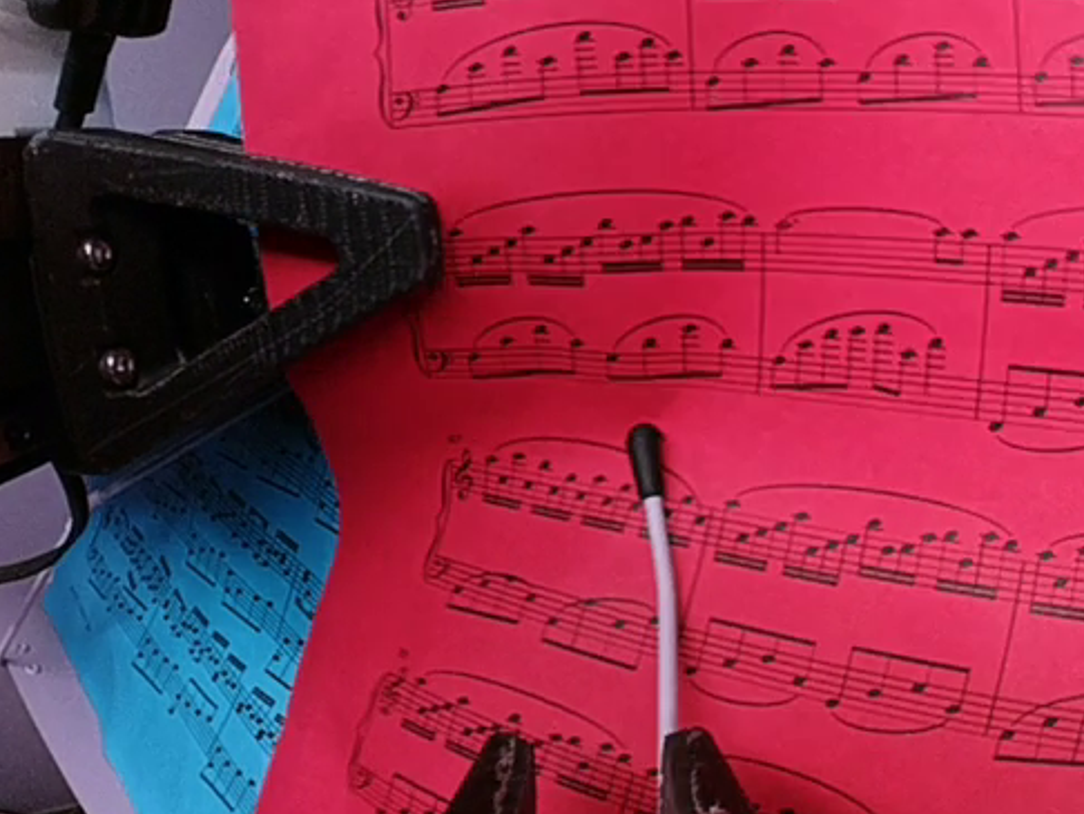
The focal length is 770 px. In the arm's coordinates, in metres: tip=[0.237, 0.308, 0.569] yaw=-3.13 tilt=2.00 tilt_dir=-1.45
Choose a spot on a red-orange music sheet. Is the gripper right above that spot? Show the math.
Red-orange music sheet: pixel (906, 393)
Where the gripper would land: (598, 759)
Error right in the image ~ 0.030 m
Error up in the image ~ 0.008 m
Image right, in the arm's axes = (cos(yaw), sin(yaw)) = (cos(-3.13), sin(-3.13)) = (-1.000, -0.012)
Image up, in the arm's axes = (-sin(yaw), cos(yaw)) = (0.012, -1.000)
Move = error right * image right + error up * image up = 0.030 * (-1.000, -0.012) + 0.008 * (0.012, -1.000) = (-0.030, -0.008) m
Goal = tip + move = (0.237, 0.308) + (-0.030, -0.008) = (0.207, 0.300) m
Length of the move = sqrt((-0.030)**2 + (-0.008)**2) = 0.031 m
Lined up (within 0.02 m)? 0.031 >= 0.02, so no
